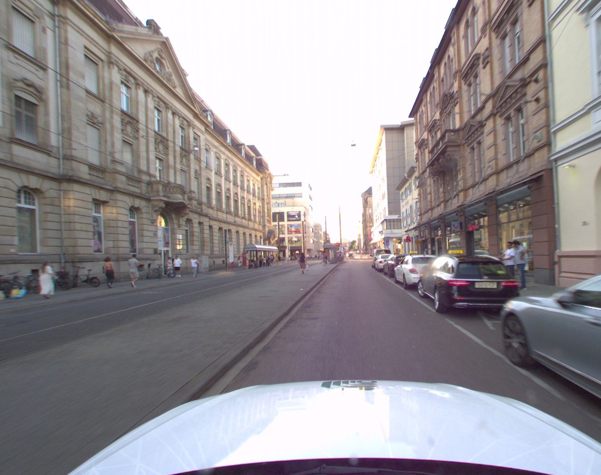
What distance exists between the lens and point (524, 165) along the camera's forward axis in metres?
13.0

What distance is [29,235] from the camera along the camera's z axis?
20.9 m

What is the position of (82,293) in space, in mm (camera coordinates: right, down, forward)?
(-10263, 2718, 17763)

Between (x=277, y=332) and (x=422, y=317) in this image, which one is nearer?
(x=277, y=332)

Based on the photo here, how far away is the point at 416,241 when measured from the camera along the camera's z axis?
32.5 meters

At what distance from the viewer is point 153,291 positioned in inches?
706

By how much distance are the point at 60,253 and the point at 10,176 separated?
465cm

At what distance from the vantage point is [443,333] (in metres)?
6.12

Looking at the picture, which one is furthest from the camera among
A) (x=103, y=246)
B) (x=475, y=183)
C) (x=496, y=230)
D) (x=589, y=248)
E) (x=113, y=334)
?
(x=103, y=246)

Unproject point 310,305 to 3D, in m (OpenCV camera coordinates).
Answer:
(0.38, 2.05, 10.31)

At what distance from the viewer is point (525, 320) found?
3964 millimetres

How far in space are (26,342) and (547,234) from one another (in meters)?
14.6

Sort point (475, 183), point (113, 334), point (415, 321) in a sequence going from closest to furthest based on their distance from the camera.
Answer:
point (113, 334) → point (415, 321) → point (475, 183)

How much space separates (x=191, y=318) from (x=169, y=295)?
24.6 feet

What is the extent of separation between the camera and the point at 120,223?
25.6 m

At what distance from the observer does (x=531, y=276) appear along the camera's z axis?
40.1ft

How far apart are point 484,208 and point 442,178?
8228 millimetres

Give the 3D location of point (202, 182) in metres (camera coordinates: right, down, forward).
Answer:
(-10.61, -6.04, 40.39)

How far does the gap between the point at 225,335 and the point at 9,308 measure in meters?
10.4

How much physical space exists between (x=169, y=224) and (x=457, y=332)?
30508mm

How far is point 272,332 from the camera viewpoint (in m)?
6.84

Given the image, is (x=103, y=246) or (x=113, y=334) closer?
(x=113, y=334)

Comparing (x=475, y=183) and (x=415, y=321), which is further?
(x=475, y=183)
